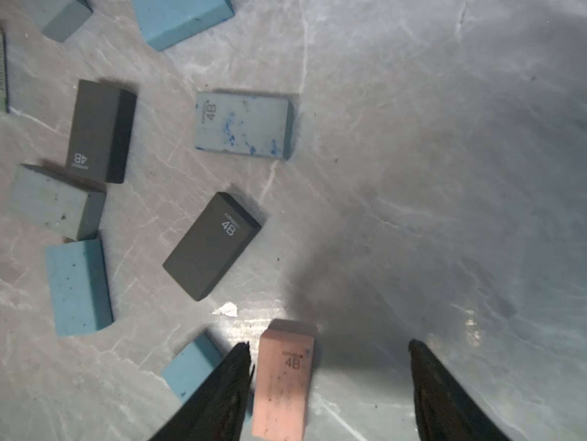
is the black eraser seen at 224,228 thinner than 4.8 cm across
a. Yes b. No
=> a. Yes
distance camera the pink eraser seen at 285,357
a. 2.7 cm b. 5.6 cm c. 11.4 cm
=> c. 11.4 cm
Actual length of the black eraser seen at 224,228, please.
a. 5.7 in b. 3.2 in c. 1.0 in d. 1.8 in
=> d. 1.8 in
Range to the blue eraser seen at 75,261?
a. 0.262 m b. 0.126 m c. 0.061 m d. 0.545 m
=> b. 0.126 m
